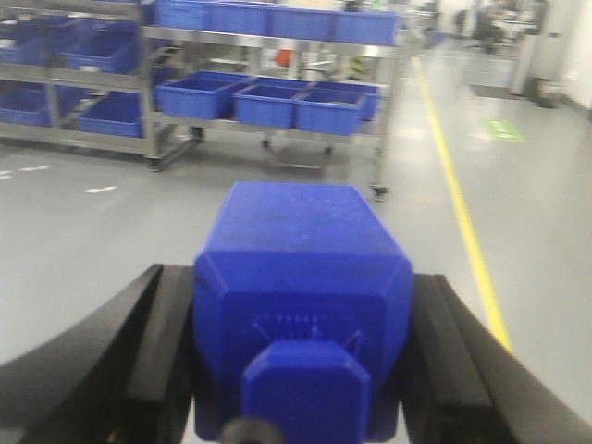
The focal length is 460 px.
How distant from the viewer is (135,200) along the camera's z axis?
2504 mm

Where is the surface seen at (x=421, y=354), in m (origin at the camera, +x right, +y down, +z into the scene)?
(0.025, 0.028, 0.086)

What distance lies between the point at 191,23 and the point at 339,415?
9.040 feet

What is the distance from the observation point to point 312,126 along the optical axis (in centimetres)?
260.8

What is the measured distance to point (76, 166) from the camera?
9.500 feet

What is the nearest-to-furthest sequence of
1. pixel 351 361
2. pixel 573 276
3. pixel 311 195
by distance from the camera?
pixel 351 361 → pixel 311 195 → pixel 573 276

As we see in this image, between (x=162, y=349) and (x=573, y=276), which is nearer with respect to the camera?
(x=162, y=349)

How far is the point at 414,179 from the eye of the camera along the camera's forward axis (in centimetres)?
302.0

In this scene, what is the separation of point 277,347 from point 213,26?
2.745m

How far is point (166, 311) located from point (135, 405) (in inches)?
0.91

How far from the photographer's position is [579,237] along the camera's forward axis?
238.0 cm

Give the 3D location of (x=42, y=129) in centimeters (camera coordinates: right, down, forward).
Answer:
(-157.3, -46.5, 299.4)

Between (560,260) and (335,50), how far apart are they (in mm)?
1538

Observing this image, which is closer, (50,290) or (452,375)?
(452,375)

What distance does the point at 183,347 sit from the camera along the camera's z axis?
0.089 meters

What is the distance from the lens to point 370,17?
7.981ft

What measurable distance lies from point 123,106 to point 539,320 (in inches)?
101.35

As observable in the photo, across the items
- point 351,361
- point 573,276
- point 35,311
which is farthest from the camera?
point 573,276

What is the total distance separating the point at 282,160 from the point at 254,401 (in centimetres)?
320.4

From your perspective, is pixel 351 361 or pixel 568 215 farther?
pixel 568 215

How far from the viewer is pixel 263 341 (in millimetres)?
84

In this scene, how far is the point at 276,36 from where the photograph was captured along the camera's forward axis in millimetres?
2580

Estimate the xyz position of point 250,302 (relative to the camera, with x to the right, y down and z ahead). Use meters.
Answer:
(-0.006, 0.018, 0.083)
